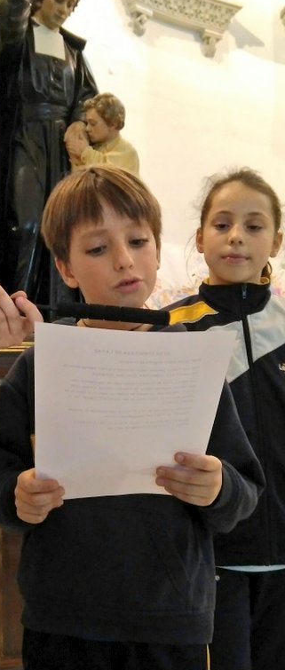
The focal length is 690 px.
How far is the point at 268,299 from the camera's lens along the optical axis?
1.23 metres

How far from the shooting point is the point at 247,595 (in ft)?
3.44

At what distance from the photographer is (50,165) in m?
2.90

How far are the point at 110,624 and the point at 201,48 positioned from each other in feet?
17.8

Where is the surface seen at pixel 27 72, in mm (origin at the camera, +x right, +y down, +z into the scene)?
(-460, -1054, 2868)

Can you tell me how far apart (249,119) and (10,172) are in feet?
10.6

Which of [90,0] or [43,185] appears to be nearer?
[43,185]

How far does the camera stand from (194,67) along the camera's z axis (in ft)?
17.9

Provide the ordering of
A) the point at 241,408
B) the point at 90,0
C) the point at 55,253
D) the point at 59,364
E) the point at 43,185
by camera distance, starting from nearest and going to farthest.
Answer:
the point at 59,364 → the point at 55,253 → the point at 241,408 → the point at 43,185 → the point at 90,0

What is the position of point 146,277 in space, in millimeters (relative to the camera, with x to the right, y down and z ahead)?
(5, -70, 854)

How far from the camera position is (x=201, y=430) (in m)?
0.72

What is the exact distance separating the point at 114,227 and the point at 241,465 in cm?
34

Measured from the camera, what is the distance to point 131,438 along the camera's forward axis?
2.26 feet

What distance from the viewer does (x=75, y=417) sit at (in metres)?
0.67

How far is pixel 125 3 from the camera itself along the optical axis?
519 cm

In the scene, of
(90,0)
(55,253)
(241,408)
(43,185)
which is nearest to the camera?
(55,253)

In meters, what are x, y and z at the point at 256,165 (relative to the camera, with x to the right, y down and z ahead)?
(0.90, -1.34, 5.59)

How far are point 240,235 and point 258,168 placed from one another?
15.3 feet

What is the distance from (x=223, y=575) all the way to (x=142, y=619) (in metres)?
0.32

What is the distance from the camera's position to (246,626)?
3.34 feet

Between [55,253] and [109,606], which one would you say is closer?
[109,606]

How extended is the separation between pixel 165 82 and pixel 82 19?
0.76 metres

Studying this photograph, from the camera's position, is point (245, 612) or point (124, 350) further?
point (245, 612)
